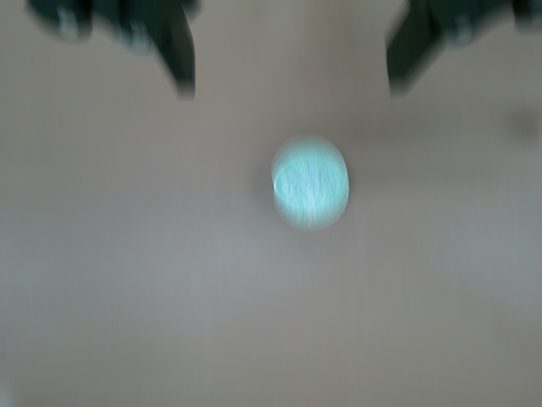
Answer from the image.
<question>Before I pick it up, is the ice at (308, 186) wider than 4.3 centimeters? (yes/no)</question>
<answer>yes</answer>
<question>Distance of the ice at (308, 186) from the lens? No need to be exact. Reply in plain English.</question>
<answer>From where the picture was taken, the ice at (308, 186) is about 61 centimeters away.</answer>
